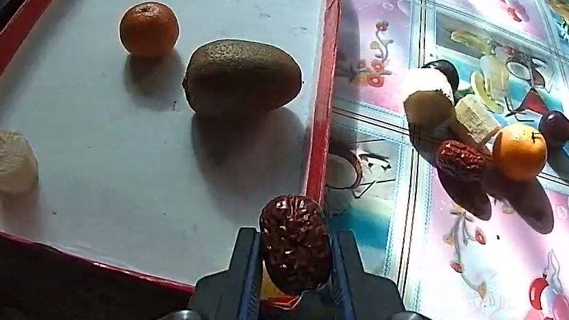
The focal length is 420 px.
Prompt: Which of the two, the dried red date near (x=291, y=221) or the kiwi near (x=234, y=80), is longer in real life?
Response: The kiwi

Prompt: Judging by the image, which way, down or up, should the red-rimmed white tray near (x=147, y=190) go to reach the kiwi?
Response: Up

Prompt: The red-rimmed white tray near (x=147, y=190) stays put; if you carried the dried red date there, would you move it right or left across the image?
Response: Left

